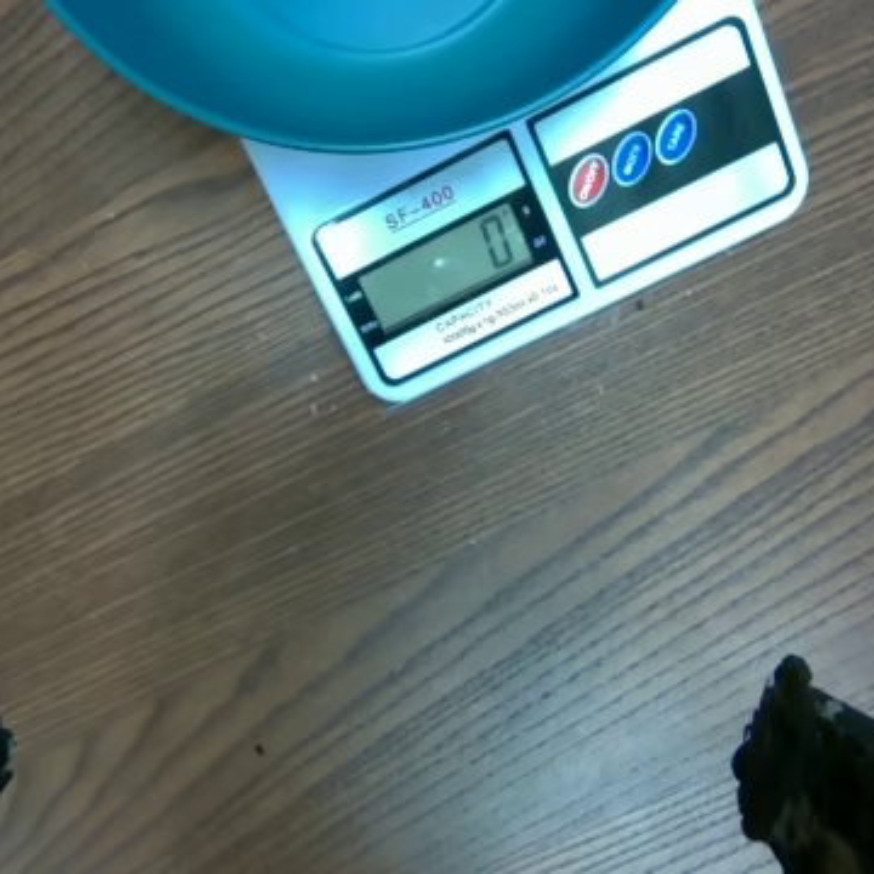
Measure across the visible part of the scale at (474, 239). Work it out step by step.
Physical size ~ 15.3 cm
Edge pixels: (311, 276), (789, 121)
Size in the image = sqrt((789 - 311)**2 + (276 - 121)**2) = 503 px
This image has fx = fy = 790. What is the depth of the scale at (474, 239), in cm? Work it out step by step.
Depth = focal length * physical size / size in the image = 790 * 15.3 / 503 = 24.0 cm
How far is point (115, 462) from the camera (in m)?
0.282
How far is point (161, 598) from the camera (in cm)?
29.0
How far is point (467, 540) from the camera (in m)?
0.281
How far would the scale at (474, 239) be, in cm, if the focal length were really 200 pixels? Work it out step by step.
Depth = focal length * physical size / size in the image = 200 * 15.3 / 503 = 6.1 cm
